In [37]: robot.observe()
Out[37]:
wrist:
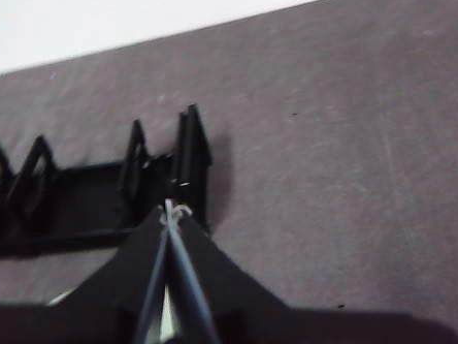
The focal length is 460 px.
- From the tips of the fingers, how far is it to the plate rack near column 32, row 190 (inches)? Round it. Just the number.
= 16
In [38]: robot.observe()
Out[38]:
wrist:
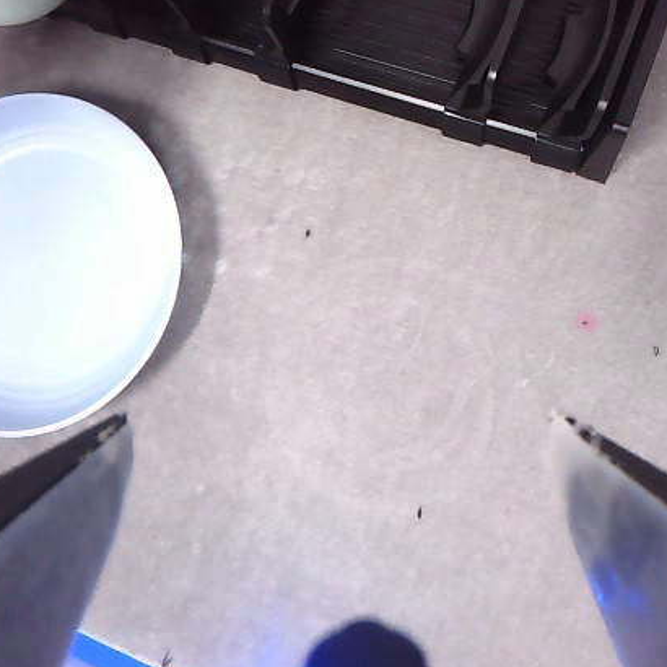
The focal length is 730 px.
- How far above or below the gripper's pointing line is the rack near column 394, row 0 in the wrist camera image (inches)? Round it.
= 3 up
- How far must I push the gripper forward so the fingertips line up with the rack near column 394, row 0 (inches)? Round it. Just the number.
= 13
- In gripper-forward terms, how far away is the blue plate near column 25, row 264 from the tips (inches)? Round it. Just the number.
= 12
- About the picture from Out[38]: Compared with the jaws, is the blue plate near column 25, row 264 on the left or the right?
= left
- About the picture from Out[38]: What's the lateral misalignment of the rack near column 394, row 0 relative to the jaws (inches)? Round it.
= 1 to the right
